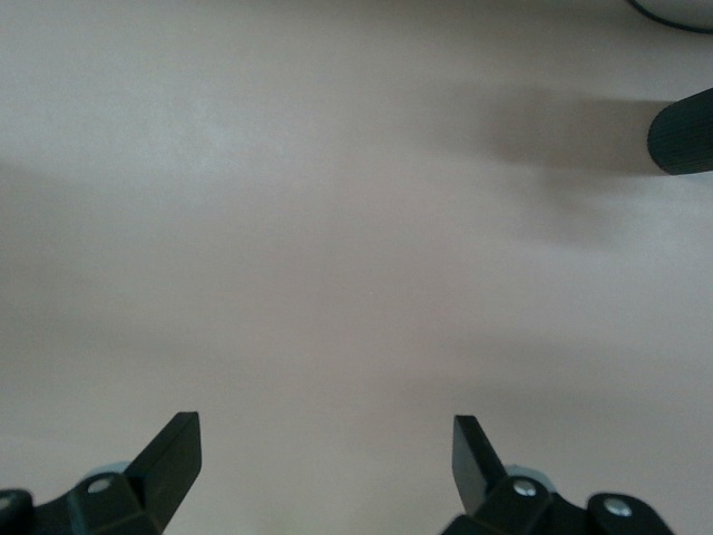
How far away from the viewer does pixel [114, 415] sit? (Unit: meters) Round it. About 0.63 m.
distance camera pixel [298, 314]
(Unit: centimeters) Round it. About 61 cm.
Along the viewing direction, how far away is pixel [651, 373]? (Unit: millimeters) About 606 mm.
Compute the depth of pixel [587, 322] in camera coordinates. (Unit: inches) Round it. About 24 in.
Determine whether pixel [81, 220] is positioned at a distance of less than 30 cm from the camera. Nope.
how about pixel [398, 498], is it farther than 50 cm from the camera Yep.
